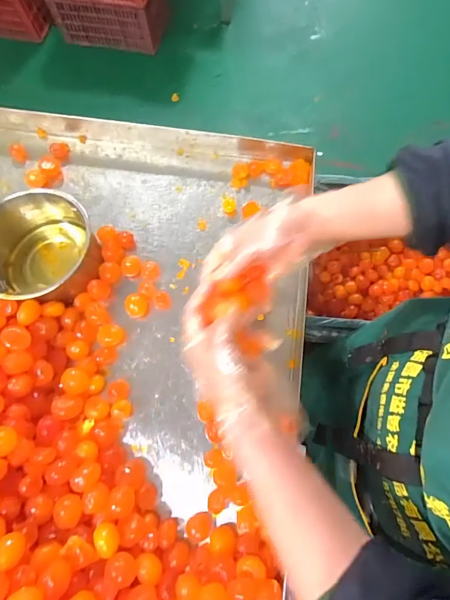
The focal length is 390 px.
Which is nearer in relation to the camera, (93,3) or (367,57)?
(93,3)

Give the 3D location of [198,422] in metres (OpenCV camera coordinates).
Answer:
(-0.028, 0.151, 0.523)

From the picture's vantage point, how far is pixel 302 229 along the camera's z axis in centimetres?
41.2

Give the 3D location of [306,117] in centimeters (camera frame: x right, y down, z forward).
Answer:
(42.8, -94.9, 185.1)

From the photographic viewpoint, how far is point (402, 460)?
36.6cm

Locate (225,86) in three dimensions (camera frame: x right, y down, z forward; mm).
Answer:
(13, -1070, 1814)

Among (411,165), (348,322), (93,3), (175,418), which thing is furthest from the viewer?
(93,3)

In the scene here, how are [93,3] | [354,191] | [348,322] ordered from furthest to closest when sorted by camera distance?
[93,3], [348,322], [354,191]

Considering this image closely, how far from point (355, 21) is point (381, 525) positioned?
2214 mm

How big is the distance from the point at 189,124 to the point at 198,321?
164.6cm

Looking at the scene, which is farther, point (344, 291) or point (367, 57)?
point (367, 57)

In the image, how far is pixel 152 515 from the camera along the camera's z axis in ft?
1.598

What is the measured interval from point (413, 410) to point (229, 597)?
0.275 m

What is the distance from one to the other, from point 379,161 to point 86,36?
4.912ft

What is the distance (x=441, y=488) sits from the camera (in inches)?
10.01

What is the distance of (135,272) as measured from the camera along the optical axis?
0.572 meters

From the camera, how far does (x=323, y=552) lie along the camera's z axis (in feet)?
1.070

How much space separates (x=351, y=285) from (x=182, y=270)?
396 mm

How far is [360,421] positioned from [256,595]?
8.10 inches

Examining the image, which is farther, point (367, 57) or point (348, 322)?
point (367, 57)

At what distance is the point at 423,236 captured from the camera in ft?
1.326

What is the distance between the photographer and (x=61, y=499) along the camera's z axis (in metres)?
0.463

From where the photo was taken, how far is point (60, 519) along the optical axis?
45.4 cm
